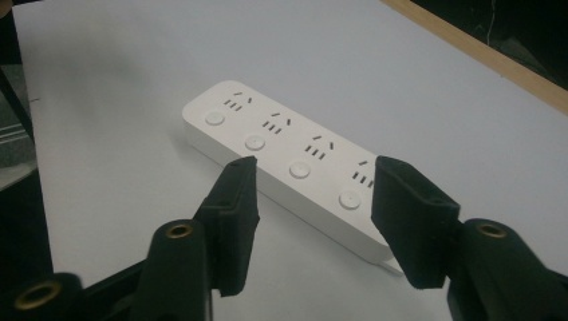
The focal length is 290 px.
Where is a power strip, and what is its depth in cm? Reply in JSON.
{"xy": [316, 169], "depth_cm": 21.9}
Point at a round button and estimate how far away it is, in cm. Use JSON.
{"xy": [350, 201], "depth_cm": 20.1}
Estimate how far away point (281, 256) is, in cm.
20.7
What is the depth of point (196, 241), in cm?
6.6
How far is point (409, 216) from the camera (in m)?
0.08
